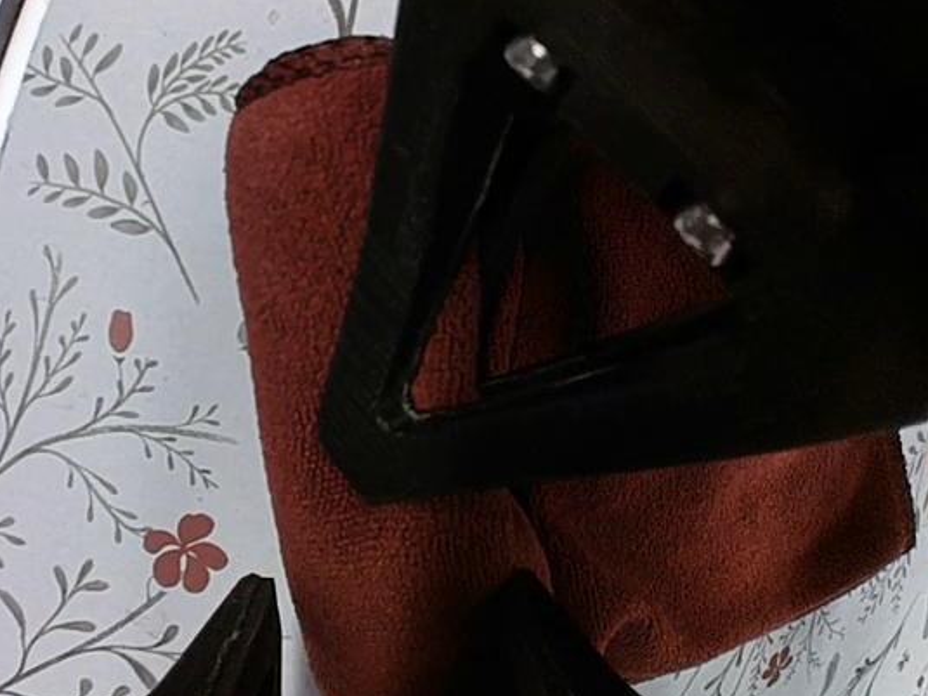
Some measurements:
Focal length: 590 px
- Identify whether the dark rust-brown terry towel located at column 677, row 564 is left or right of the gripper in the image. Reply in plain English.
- To grasp the dark rust-brown terry towel located at column 677, row 564, the jaws have to slide right.
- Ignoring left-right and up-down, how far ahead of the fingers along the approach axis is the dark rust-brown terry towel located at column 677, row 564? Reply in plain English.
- To be level with the dark rust-brown terry towel located at column 677, row 564, the gripper must still advance 13 mm.
